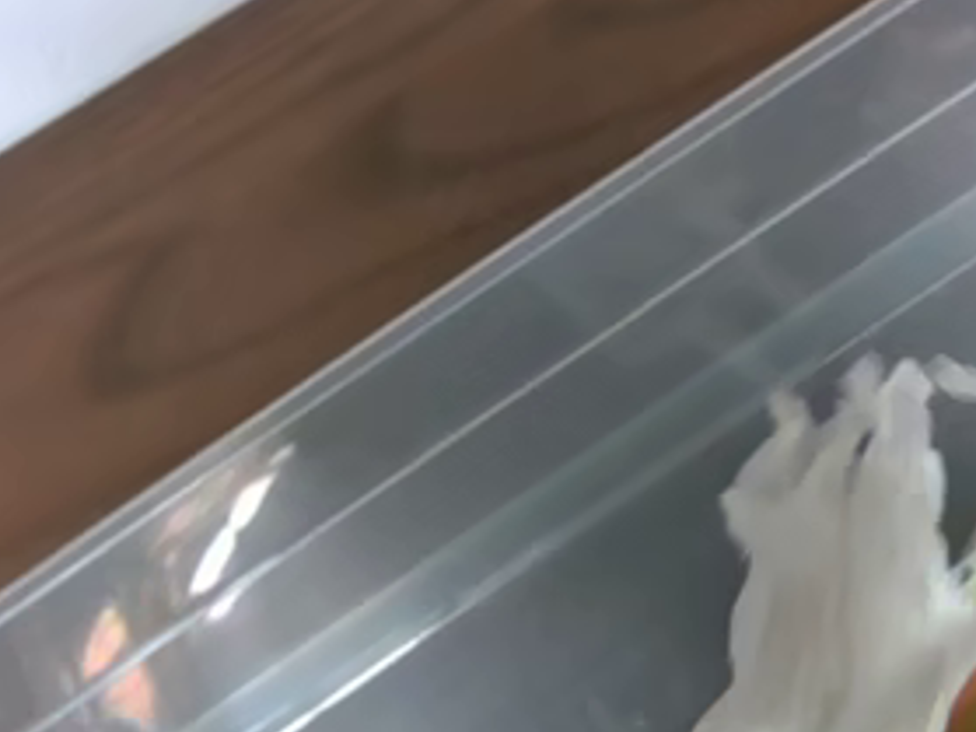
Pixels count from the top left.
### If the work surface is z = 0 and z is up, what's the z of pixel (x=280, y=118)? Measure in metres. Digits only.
0.000

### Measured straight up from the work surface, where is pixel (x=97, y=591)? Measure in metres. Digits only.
0.091

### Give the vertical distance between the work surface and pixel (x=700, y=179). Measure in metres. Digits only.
0.087

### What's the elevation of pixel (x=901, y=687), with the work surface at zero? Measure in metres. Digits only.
0.059

